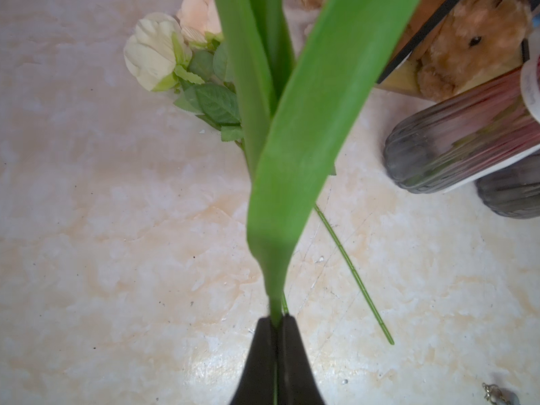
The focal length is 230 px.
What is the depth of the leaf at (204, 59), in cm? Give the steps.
True span ~ 3.2 cm
Opposite edges: (198, 75), (208, 51)
Span in the image = sqrt((208 - 198)**2 + (75 - 51)**2) = 26 px
Depth = focal length * true span / span in the image = 230 * 3.2 / 26 = 28.3 cm
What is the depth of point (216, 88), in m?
0.274
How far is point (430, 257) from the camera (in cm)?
32.8
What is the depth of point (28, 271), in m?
0.249
